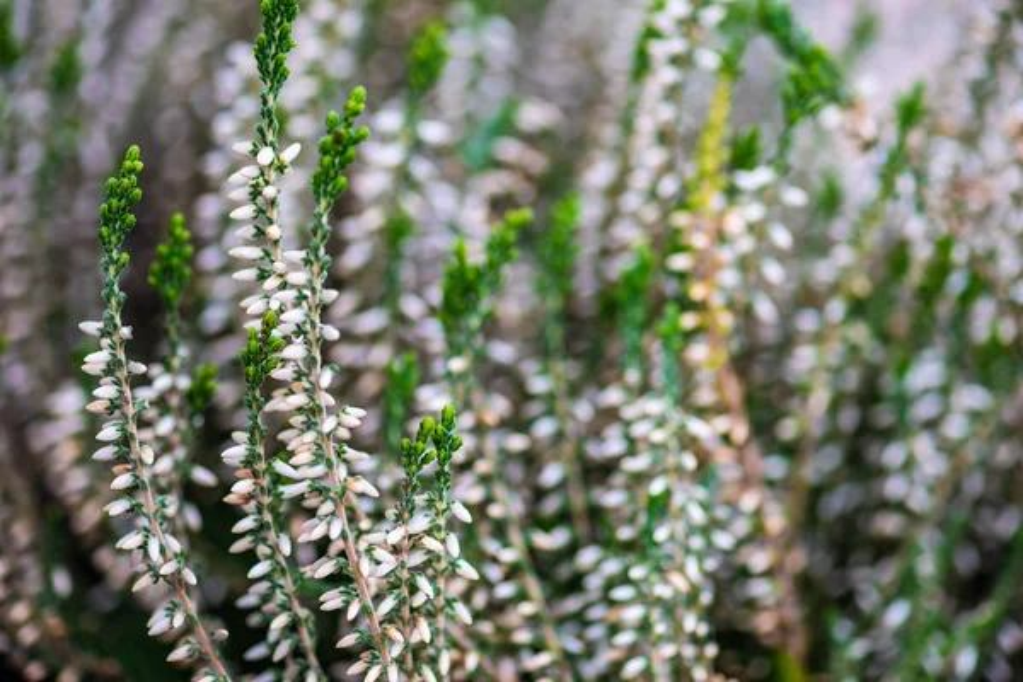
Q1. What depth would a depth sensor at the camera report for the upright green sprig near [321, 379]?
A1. 0.197 metres

